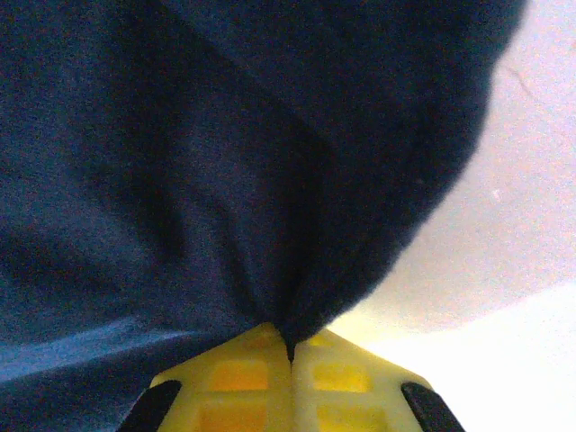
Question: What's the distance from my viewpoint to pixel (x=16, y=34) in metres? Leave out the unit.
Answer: 0.071

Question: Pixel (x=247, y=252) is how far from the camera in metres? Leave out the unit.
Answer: 0.092

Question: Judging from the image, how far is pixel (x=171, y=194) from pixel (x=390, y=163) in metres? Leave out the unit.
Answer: 0.053

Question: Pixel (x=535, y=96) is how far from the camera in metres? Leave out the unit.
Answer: 0.067

